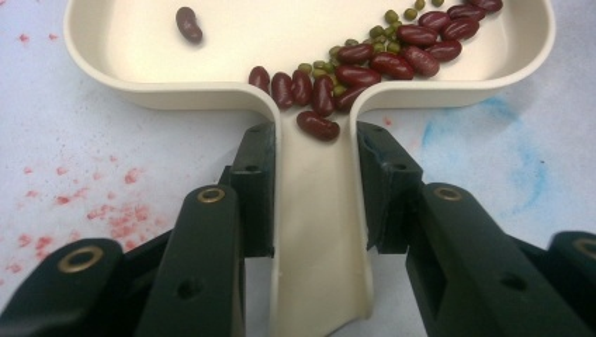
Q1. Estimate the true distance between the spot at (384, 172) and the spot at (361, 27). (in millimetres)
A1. Somewhere around 78 millimetres.

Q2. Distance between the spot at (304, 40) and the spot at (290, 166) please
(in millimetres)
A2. 51 millimetres

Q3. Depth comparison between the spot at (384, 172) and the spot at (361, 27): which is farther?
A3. The farther one is the spot at (361, 27).

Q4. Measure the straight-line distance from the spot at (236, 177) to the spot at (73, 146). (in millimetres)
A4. About 88 millimetres apart.

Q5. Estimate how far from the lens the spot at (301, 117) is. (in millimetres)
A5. About 103 millimetres from the camera.

